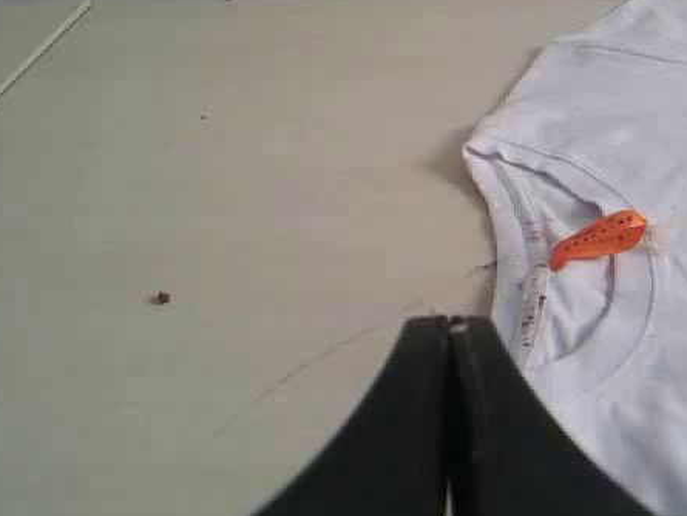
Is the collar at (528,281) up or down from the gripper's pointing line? Down
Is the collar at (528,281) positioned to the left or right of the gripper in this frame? Right
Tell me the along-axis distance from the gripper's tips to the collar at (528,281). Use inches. ~8.7in
